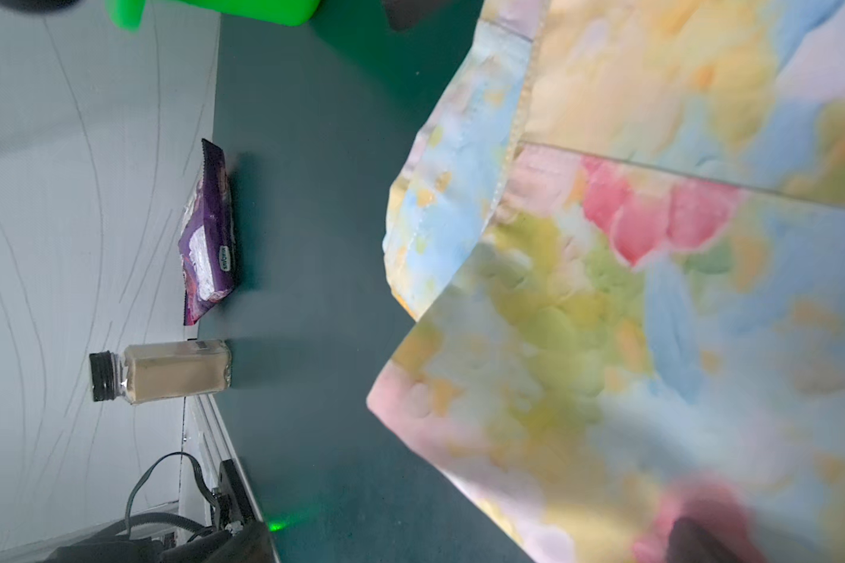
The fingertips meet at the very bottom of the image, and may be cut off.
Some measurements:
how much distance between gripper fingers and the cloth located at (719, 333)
3.1 in

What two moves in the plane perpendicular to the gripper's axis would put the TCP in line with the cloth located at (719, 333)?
right 2.4 in; up 1.7 in

